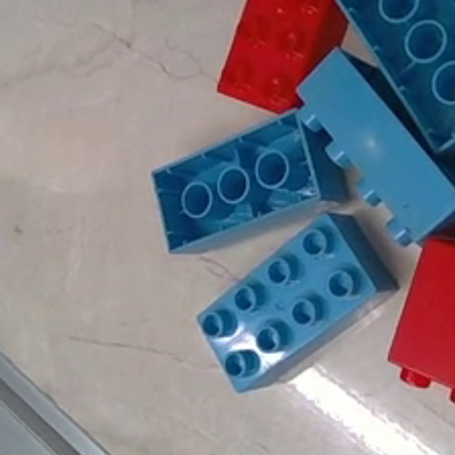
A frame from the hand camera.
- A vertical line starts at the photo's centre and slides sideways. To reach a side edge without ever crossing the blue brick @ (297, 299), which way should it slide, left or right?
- left
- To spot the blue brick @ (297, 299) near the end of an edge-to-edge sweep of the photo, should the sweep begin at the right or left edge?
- left
